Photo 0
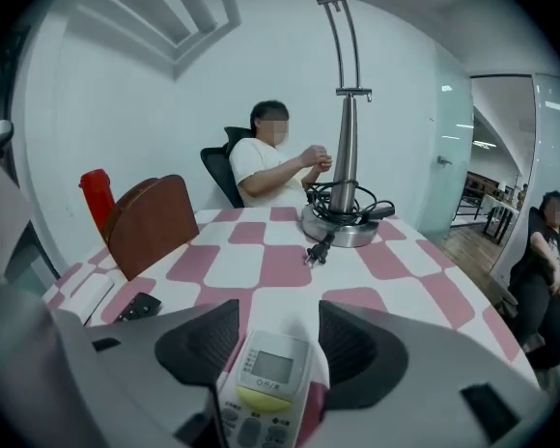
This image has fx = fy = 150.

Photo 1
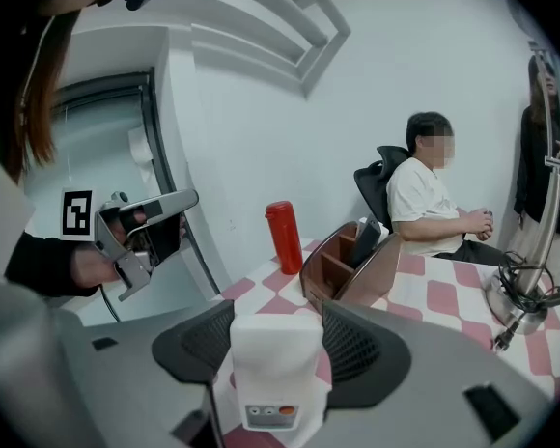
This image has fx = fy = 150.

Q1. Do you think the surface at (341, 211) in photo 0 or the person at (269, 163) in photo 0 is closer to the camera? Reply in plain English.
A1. The surface at (341, 211) in photo 0, by the look of it.

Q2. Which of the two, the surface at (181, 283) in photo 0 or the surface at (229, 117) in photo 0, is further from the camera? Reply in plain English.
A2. It's the surface at (229, 117) in photo 0.

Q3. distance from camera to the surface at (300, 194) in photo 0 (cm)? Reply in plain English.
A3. It's roughly 78.0 cm from the lens.

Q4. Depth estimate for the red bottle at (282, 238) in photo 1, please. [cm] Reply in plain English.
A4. It's roughly 32.9 cm from the lens.

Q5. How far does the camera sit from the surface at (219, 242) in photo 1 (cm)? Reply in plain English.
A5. Roughly 51.1 cm from the viewpoint.

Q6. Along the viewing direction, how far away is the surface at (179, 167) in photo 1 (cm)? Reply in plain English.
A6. That's 46.6 cm.

